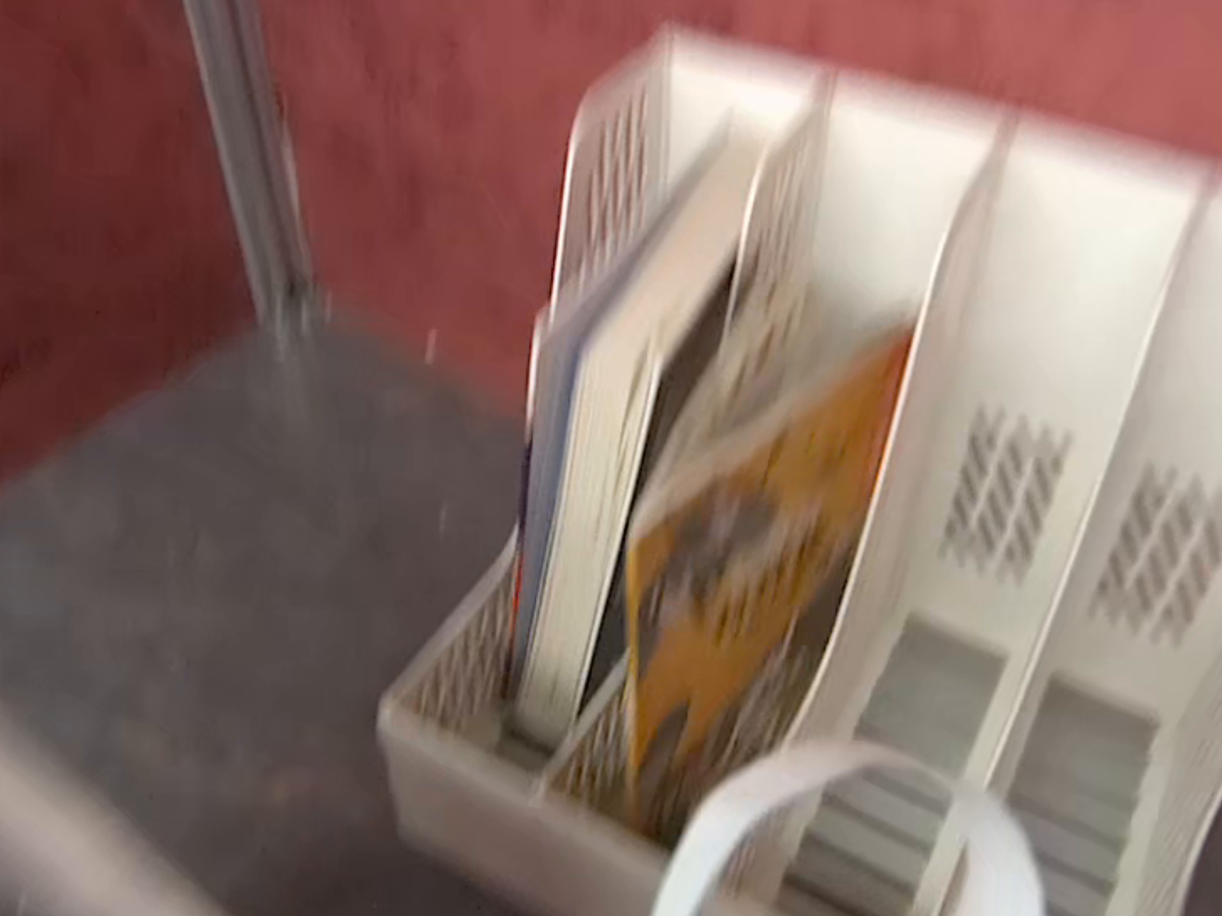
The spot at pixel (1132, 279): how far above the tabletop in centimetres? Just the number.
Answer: 22.9
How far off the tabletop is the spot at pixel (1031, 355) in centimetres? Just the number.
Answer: 18.0
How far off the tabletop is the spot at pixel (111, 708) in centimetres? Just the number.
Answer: 0.0
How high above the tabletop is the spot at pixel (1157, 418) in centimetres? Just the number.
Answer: 17.1
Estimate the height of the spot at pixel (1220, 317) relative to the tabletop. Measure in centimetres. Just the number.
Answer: 22.5
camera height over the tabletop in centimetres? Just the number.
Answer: 48.9
